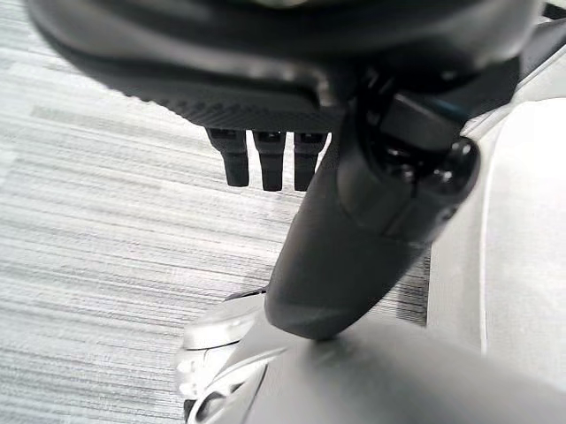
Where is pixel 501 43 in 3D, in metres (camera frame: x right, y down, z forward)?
(0.037, -0.032, 0.047)

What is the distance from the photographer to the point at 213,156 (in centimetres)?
64.0

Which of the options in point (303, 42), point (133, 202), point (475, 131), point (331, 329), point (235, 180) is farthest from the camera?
point (133, 202)

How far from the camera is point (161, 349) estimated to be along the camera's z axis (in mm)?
528

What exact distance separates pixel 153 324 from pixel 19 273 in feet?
0.940

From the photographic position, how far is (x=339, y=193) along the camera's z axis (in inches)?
2.51

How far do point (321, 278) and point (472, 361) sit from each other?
0.072 meters

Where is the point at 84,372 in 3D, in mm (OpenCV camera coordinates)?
(-401, 285, 506)

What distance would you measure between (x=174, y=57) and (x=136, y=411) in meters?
0.656

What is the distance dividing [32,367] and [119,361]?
160mm

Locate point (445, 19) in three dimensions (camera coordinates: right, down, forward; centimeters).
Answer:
(2.5, -3.3, 4.4)

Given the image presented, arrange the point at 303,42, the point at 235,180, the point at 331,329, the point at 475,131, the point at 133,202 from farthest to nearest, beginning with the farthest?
1. the point at 133,202
2. the point at 475,131
3. the point at 235,180
4. the point at 331,329
5. the point at 303,42

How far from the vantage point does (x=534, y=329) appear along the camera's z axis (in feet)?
0.922

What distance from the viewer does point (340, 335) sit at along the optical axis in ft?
0.382

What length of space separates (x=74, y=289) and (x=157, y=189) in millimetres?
255

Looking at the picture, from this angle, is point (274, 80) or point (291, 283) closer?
point (274, 80)

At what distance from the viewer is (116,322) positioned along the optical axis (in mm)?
530

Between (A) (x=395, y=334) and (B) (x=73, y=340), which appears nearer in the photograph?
(A) (x=395, y=334)

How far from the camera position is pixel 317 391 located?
0.304ft

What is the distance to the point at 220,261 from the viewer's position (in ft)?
1.893

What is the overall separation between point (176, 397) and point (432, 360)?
0.580 m

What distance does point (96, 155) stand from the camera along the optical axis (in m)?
0.603

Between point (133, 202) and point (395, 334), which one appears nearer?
point (395, 334)
